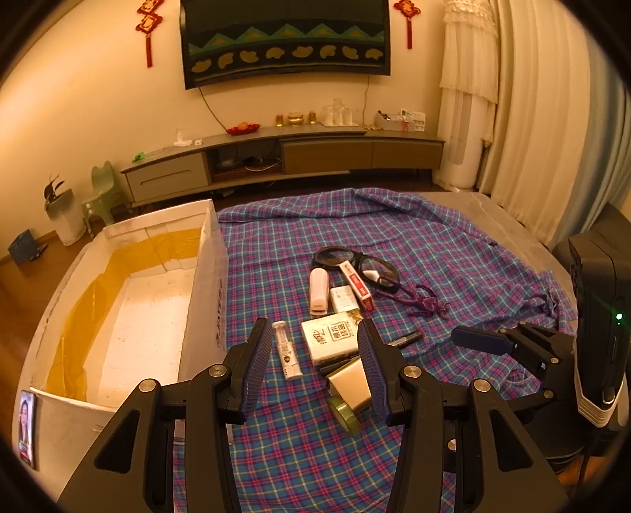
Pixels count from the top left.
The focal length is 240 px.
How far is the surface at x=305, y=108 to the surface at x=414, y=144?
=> 81.9 centimeters
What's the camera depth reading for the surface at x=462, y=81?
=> 109.9 centimeters
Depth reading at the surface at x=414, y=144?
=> 144.2 centimeters
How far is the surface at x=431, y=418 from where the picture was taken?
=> 5.3 centimeters
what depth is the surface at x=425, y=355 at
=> 25.7 centimeters
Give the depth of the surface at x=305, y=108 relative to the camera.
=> 152.5 centimeters
